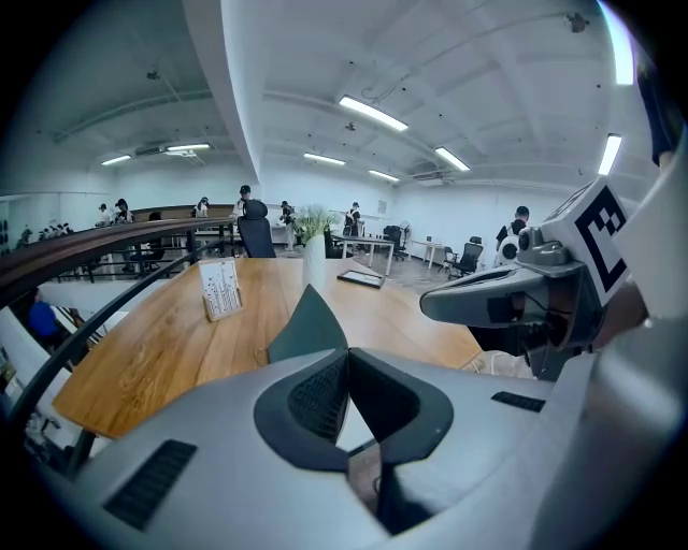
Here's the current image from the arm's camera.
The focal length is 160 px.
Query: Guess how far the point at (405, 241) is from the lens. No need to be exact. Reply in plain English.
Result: The point at (405, 241) sits about 6.1 m away.
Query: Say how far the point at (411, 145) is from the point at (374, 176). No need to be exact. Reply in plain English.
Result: I get 2.3 m.
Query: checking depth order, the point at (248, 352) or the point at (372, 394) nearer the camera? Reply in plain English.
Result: Looks like the point at (372, 394).
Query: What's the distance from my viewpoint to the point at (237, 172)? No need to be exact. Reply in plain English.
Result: 4.0 m.
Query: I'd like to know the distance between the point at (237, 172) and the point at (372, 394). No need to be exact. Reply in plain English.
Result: ~6.1 m
